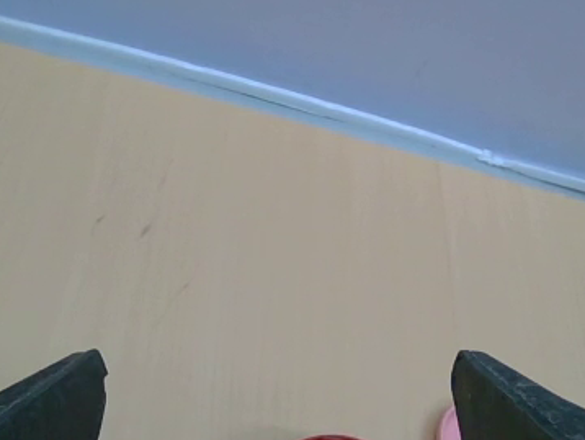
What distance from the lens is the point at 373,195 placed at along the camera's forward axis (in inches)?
22.04

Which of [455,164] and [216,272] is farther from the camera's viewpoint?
[455,164]

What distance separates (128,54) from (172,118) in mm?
87

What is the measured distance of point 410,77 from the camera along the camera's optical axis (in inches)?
23.73

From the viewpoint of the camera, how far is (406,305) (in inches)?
19.51

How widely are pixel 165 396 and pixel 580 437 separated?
339 mm

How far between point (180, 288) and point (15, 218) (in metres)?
0.121

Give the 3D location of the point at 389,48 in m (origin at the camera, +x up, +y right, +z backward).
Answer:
(0.149, 0.086, -0.579)

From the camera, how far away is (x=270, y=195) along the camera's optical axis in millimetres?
523

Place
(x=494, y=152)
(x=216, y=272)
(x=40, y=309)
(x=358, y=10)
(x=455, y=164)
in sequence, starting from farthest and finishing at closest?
(x=494, y=152), (x=455, y=164), (x=358, y=10), (x=216, y=272), (x=40, y=309)

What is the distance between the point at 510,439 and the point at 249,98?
51.9cm

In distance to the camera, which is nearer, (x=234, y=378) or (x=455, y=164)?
(x=234, y=378)

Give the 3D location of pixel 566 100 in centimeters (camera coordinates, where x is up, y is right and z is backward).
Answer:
(11.2, 25.9, -61.3)

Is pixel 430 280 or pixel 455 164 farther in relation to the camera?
pixel 455 164

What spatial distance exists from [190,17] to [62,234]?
231 mm

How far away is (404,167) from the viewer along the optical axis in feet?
1.952

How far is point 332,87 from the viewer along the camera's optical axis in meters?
0.615

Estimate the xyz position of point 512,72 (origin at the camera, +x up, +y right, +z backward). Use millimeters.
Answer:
(132, 199, -592)

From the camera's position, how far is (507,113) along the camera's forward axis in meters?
0.629

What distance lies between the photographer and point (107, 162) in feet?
1.619

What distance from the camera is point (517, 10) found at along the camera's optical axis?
0.545m

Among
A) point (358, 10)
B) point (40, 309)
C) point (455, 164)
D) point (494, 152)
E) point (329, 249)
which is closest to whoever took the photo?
point (40, 309)

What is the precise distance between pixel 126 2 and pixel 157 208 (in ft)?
0.637
